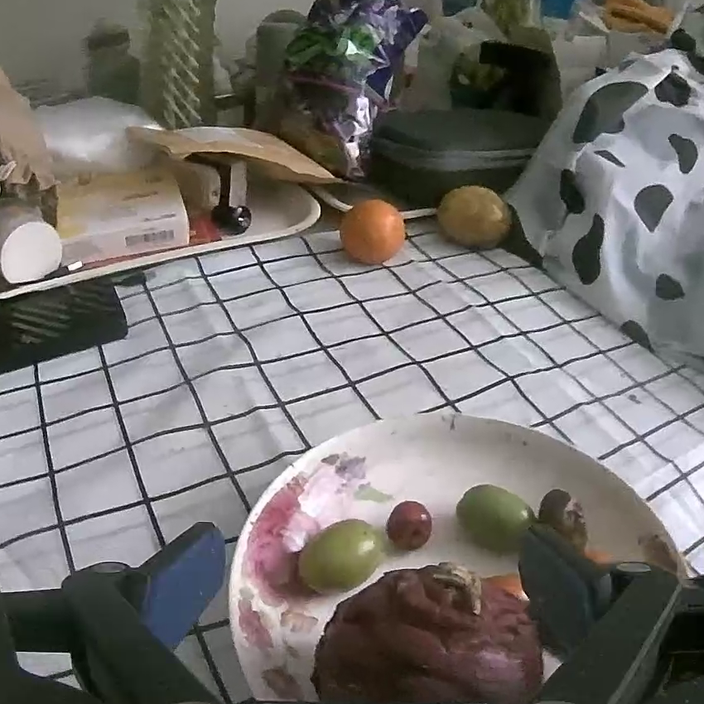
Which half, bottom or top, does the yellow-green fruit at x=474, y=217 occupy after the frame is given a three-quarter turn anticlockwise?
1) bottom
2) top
1) bottom
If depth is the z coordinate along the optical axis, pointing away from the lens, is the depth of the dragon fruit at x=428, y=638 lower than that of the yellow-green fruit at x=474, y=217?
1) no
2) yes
2) yes
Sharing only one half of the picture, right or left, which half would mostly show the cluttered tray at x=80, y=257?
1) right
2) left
2) left
